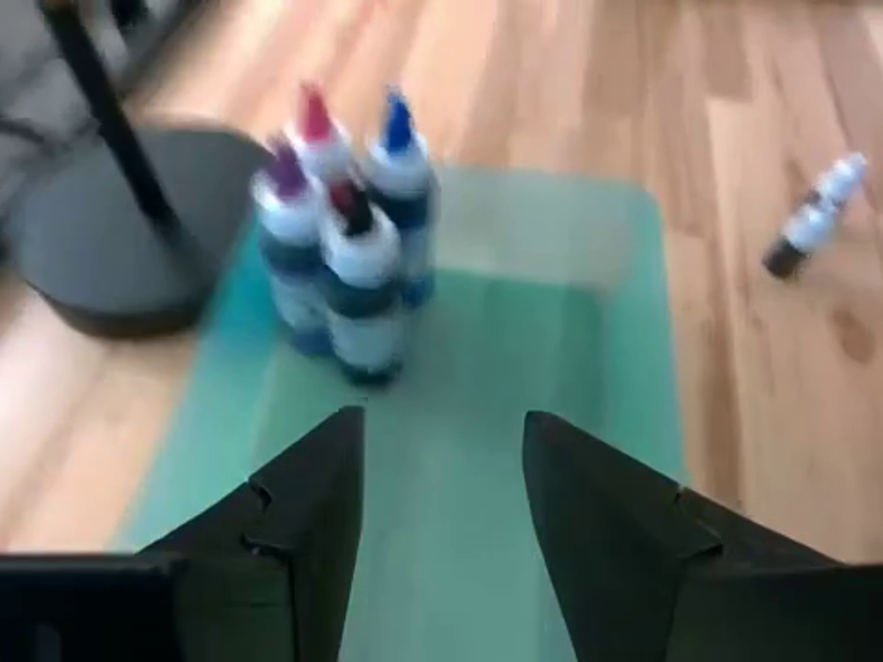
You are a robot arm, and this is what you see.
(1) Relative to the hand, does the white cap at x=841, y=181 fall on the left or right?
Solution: Right
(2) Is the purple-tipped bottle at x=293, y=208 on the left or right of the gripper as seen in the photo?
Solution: Left
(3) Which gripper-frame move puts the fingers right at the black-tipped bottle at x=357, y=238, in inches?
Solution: 1.1 inches left, 0.5 inches up, 5.3 inches forward
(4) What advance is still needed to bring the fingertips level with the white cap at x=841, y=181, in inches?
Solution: About 9.5 inches
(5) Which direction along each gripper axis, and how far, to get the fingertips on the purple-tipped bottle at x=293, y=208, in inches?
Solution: 2.2 inches left, 0.8 inches up, 5.9 inches forward
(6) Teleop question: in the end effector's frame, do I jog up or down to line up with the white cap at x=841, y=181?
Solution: Up
